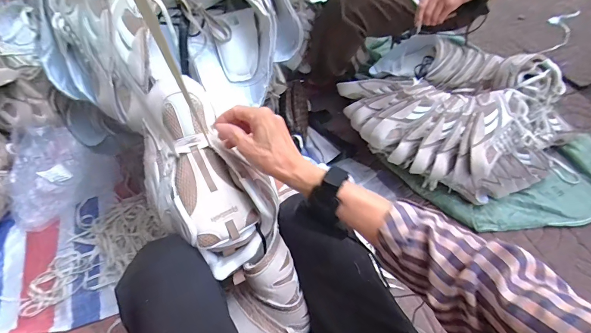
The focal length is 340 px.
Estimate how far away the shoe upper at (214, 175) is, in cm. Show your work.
Opposite edges: (148, 92), (266, 254)
True size ≈ 26.5 cm
Apparent size = √((266 - 148)² + (254 - 92)²) = 200 px
Depth = focal length × true size / apparent size = 340 × 26.5 / 200 = 45.0 cm
